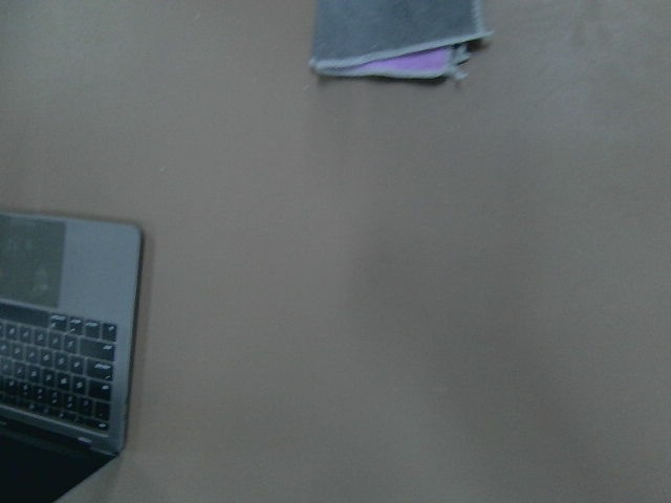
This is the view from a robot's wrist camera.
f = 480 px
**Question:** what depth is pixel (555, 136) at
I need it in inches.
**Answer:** 13.4

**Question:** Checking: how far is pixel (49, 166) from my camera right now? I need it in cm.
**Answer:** 48.3

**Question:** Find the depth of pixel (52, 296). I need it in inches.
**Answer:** 18.4

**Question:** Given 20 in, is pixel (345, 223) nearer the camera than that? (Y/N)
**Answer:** Y.

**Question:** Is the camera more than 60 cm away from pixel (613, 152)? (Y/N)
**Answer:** N.

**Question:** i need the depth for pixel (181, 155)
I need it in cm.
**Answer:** 43.6

